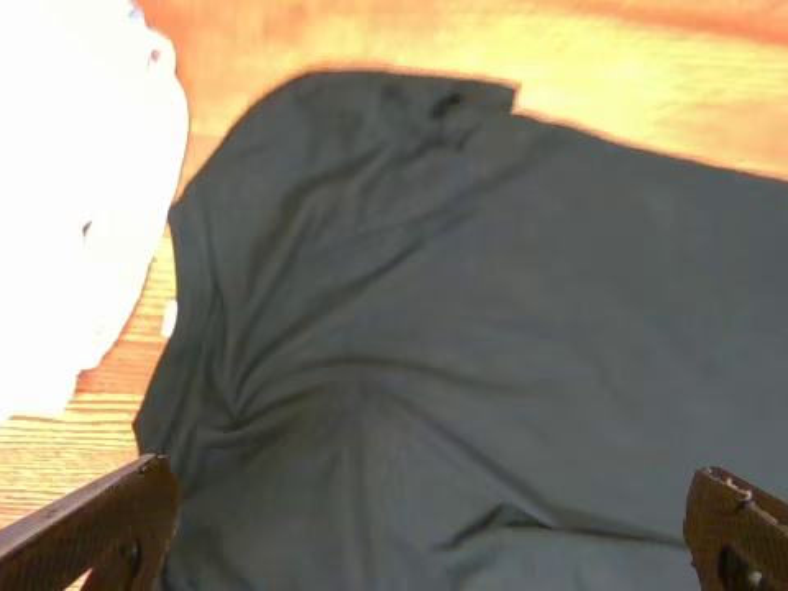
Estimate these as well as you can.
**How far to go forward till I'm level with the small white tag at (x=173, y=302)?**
Around 0.29 meters

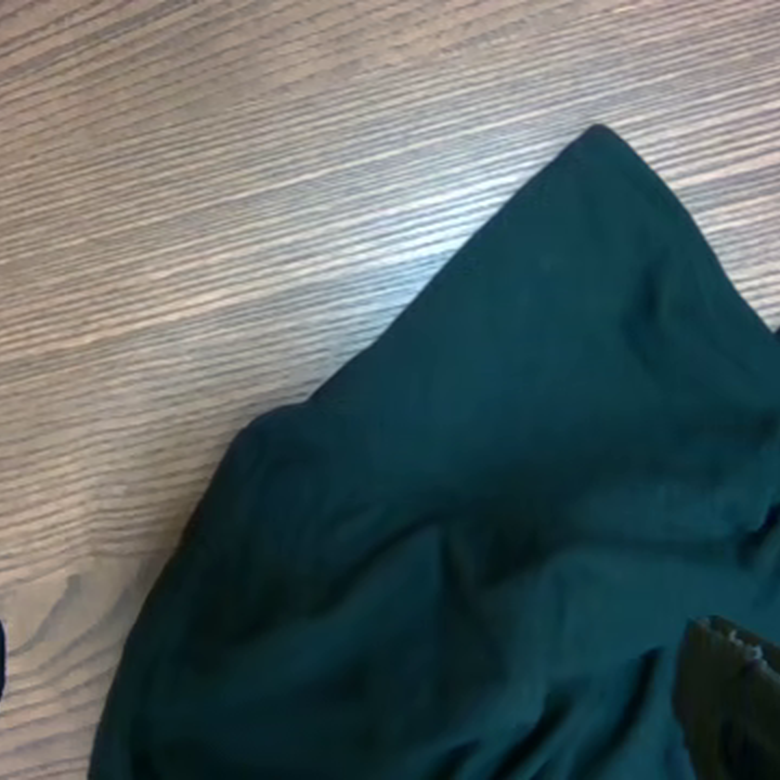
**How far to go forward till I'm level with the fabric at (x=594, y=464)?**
Around 0.16 meters

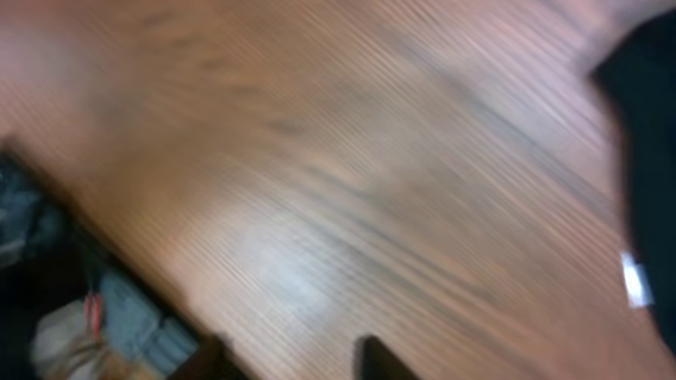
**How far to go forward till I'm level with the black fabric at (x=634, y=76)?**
Around 0.15 meters

